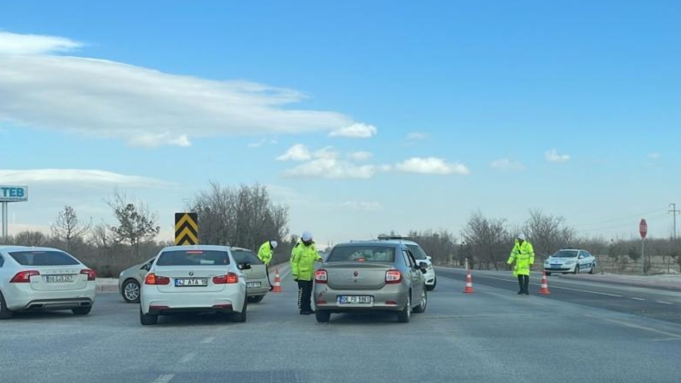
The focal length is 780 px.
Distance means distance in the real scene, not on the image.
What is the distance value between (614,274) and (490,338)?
1580 inches

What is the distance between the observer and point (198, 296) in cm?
1389

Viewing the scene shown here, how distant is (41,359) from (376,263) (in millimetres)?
6188

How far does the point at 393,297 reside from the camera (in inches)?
555

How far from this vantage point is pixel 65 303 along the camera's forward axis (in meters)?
15.9

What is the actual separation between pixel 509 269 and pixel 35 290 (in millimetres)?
66736

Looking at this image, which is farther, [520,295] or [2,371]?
[520,295]

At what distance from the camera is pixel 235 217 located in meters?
61.3

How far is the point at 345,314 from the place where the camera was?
16.8 meters

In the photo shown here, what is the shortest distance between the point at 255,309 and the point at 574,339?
847 cm

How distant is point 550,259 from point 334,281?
34855mm

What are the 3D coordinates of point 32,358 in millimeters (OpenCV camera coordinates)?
(-4032, 2195, 10282)

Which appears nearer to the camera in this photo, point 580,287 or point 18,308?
point 18,308

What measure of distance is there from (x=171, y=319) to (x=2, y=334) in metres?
3.47

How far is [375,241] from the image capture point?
625 inches

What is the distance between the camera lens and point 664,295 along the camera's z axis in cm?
2492

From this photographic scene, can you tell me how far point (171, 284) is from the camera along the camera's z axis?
547 inches

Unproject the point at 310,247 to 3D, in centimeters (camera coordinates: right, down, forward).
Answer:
(-64, 119, 1668)

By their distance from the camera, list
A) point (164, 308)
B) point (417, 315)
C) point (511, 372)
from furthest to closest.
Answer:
point (417, 315)
point (164, 308)
point (511, 372)

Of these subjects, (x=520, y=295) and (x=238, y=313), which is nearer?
(x=238, y=313)

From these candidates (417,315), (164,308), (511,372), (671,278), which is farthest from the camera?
(671,278)

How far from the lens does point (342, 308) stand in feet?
46.7

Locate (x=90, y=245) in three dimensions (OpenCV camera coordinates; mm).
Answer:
(-18544, 3979, 58184)
